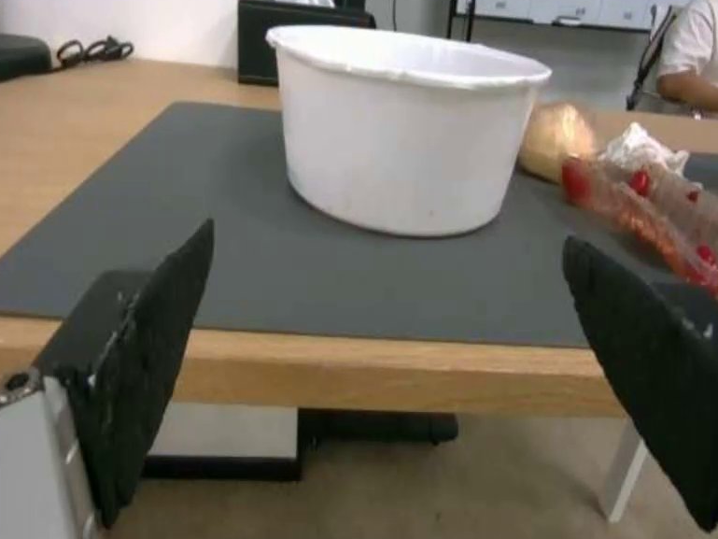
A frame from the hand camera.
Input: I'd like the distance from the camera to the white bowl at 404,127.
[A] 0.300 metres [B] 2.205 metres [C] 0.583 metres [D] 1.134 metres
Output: [A] 0.300 metres
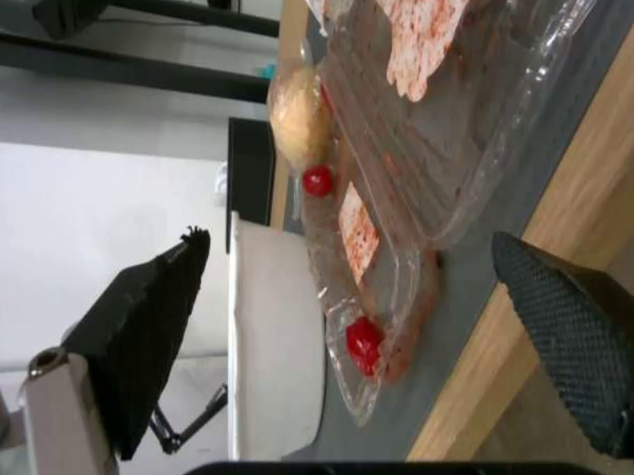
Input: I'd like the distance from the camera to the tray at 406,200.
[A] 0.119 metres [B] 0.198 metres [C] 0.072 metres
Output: [B] 0.198 metres
